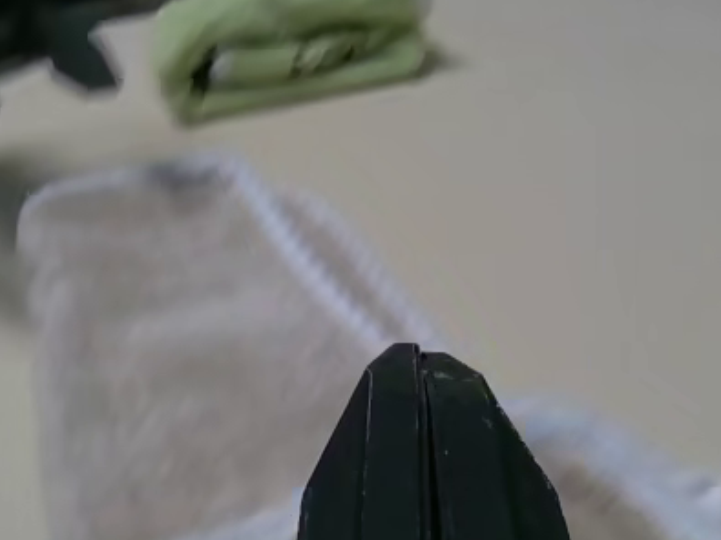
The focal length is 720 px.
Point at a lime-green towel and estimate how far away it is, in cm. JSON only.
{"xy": [287, 37], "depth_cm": 42.5}
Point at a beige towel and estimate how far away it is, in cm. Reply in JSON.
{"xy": [210, 311], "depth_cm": 27.0}
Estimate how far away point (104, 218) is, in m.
0.307
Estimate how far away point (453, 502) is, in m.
0.085
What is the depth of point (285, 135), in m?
0.412
